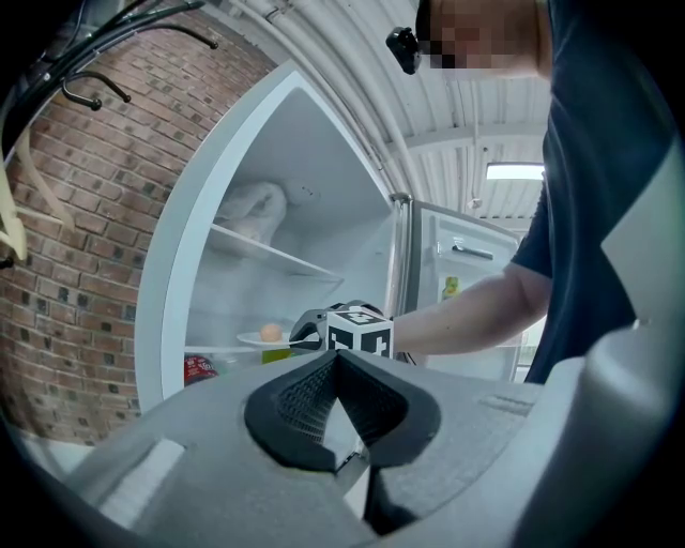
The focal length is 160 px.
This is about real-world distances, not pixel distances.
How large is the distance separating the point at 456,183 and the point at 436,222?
7.310 ft

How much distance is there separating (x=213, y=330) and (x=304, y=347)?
0.38 metres

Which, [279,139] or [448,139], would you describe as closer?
[279,139]

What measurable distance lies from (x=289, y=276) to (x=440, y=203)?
2726mm

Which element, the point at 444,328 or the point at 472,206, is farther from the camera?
the point at 472,206

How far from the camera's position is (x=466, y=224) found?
1.396 feet

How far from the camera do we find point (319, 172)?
0.36 m

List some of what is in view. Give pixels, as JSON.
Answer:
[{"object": "plate", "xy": [258, 339]}]

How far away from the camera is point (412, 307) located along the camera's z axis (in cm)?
39.4

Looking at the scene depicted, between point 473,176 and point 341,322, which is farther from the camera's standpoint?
point 473,176

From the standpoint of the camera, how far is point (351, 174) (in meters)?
0.36

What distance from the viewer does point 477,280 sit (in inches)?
15.18

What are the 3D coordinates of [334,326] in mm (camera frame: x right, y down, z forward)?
(-9, 68, 193)

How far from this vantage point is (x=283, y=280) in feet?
2.17

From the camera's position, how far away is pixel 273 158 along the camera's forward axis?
12.26 inches

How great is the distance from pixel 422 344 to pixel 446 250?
0.912 feet

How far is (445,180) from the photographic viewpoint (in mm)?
1833

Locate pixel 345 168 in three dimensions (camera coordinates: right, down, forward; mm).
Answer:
(7, -241, 338)
